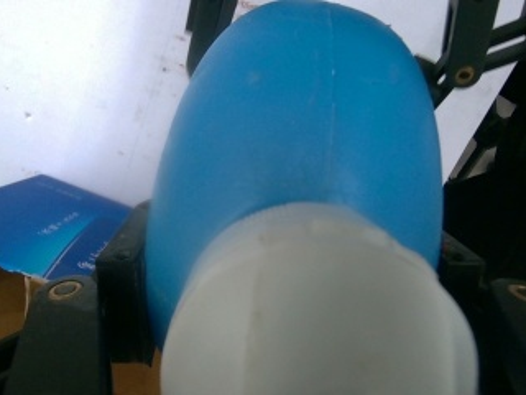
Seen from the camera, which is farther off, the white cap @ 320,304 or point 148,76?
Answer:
point 148,76
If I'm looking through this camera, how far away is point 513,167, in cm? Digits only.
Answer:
54.3
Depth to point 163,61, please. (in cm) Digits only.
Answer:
33.0
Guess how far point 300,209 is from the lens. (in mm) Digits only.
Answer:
71
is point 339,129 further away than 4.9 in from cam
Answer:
no
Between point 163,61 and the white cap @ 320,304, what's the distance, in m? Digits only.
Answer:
0.326
